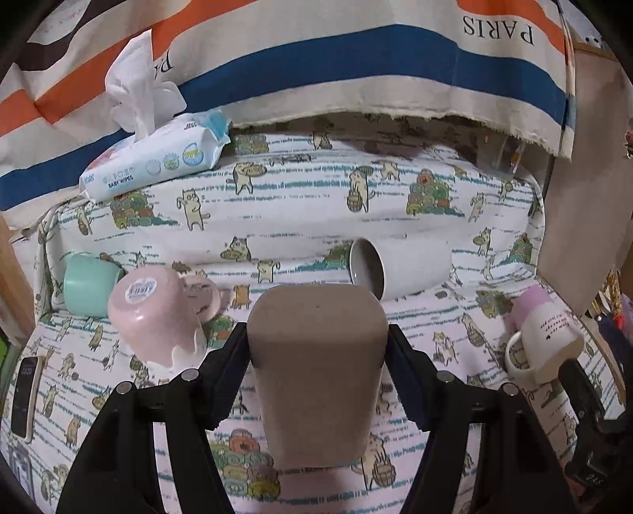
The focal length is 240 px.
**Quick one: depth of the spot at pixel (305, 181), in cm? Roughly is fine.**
26

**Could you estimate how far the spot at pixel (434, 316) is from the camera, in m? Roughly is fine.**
0.27

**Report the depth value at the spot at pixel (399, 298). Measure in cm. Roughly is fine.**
30

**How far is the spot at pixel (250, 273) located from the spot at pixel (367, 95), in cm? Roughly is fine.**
27

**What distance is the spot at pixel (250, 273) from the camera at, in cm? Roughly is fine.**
33

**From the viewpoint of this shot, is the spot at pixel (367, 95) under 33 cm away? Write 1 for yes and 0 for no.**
1

